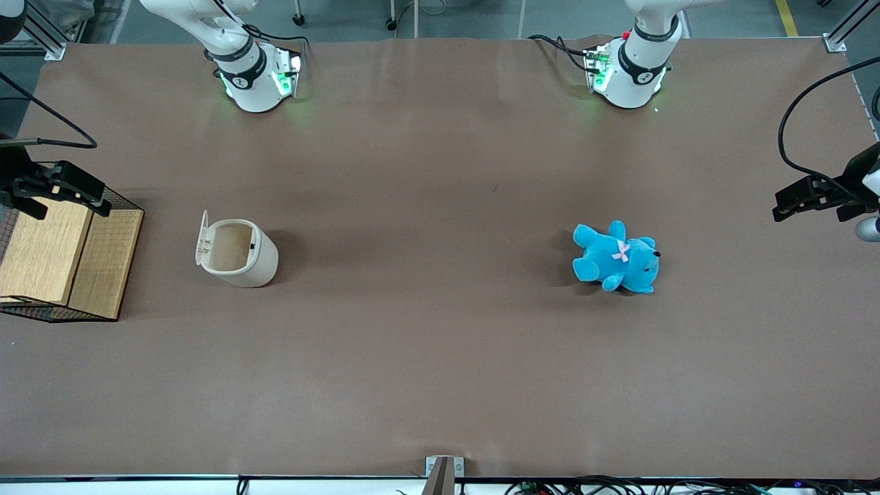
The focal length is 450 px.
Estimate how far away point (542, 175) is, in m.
1.207
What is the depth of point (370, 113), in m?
1.291
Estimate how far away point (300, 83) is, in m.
1.333
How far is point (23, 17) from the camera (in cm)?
43.8
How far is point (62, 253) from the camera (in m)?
0.963
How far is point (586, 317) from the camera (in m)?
1.066
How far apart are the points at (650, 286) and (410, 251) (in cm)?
57.1
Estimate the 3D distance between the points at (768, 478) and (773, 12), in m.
2.585
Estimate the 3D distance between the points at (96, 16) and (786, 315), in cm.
340.5
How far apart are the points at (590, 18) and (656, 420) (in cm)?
222.2
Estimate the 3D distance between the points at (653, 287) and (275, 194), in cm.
96.9
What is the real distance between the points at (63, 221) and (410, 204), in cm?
76.6
